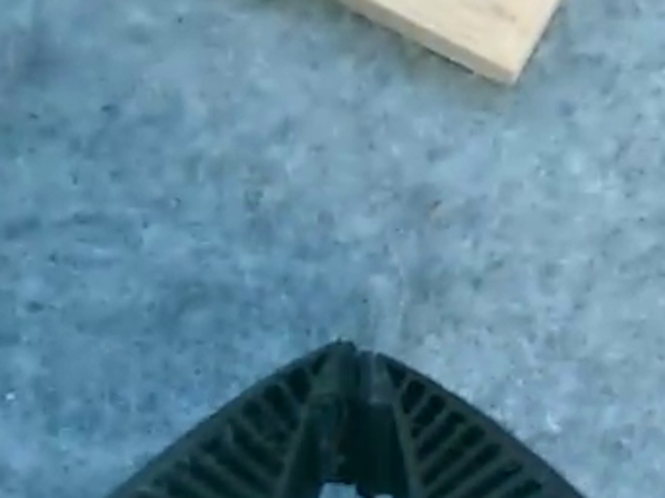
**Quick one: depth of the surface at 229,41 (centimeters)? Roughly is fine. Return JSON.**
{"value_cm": 15}

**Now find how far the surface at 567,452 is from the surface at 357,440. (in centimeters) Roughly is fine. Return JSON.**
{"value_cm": 4}

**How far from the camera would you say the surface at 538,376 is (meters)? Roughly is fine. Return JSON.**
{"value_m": 0.13}

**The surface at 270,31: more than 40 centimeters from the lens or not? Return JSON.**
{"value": false}

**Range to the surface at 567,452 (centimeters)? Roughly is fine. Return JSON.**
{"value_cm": 13}

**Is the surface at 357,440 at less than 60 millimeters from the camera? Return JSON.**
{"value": false}

